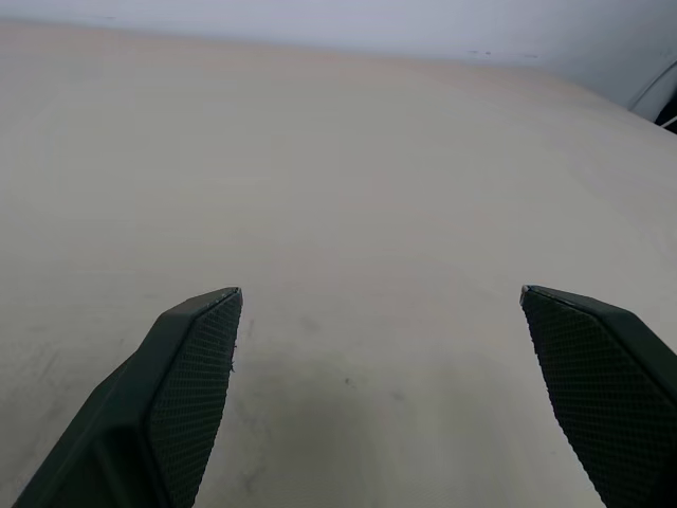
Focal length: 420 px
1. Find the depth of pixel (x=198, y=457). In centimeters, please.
7
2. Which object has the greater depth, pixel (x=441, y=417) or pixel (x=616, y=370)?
pixel (x=441, y=417)
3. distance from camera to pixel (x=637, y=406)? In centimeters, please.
7
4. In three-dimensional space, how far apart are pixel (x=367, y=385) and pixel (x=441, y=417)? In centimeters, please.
3
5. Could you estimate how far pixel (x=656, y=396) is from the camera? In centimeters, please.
6
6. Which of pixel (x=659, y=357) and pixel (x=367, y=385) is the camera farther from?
pixel (x=367, y=385)
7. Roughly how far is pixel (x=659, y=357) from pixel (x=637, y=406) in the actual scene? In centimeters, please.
1
